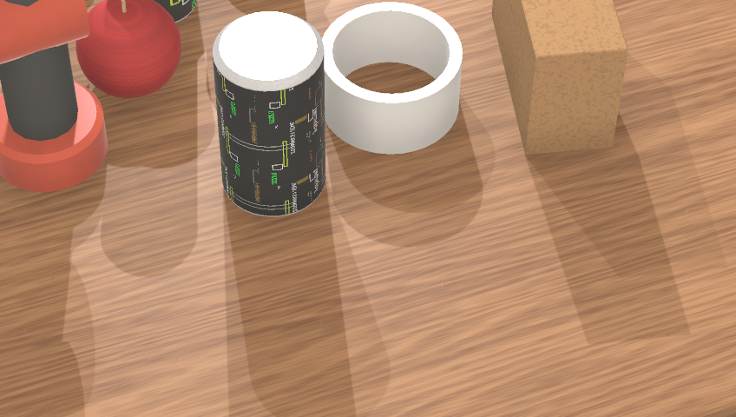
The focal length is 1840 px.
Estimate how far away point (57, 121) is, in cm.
114.4
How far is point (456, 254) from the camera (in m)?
1.140
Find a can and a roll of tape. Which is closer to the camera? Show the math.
Can: at (271, 112), depth ≈ 108.1 cm
Roll of tape: at (391, 43), depth ≈ 123.6 cm
Compare the depths: 108.1 < 123.6
Answer: can
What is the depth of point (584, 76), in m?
1.145
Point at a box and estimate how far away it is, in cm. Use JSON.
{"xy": [562, 70], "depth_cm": 113.8}
